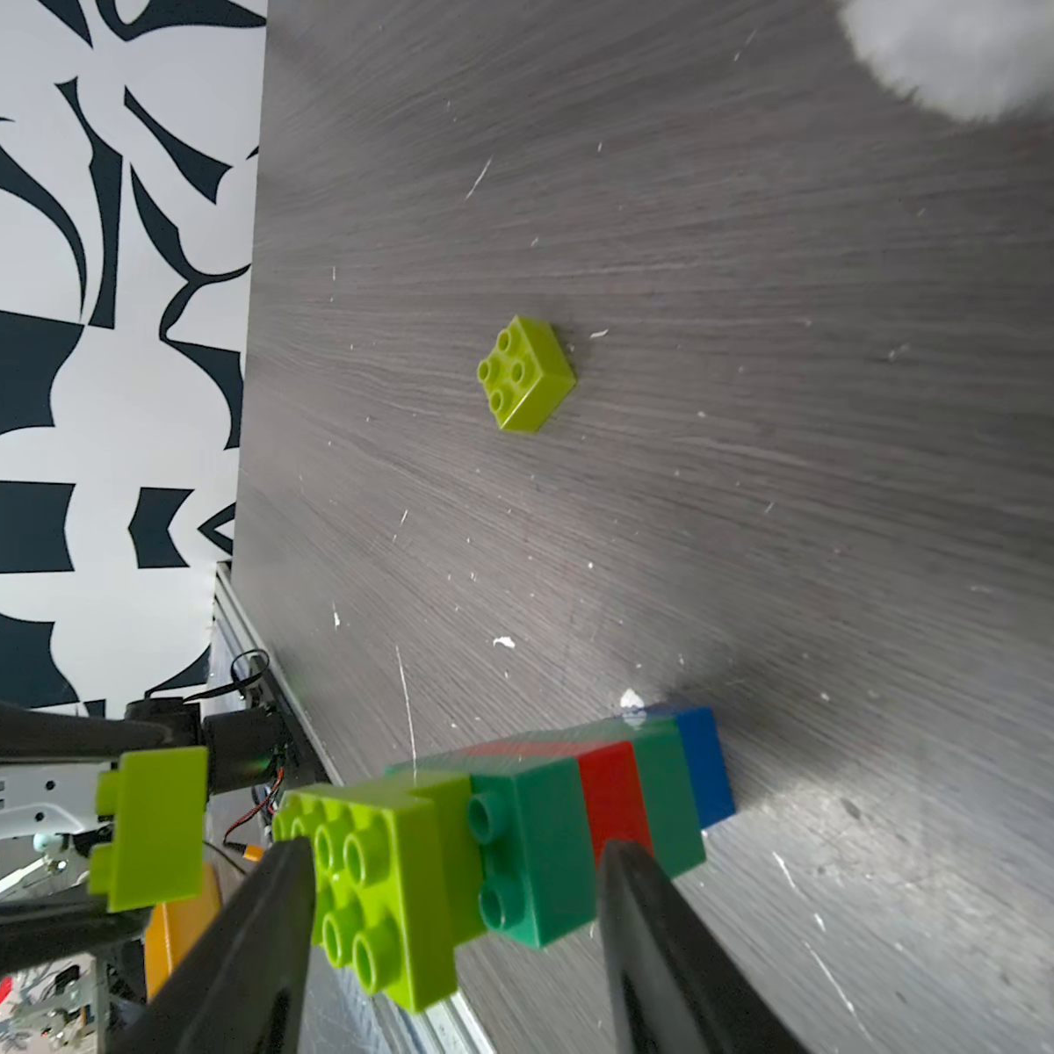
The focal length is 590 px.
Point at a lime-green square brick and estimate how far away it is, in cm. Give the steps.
Position in the image: (523, 371)
Edge pixels: (502, 331), (546, 419)
Size in the image = √((546 - 502)² + (419 - 331)²) = 98 px
Real size ≈ 3.9 cm
Distance = focal length × real size / size in the image = 590 × 3.9 / 98 = 23.5 cm
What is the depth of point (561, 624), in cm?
25.2
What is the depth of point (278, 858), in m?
0.09
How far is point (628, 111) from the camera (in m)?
0.22
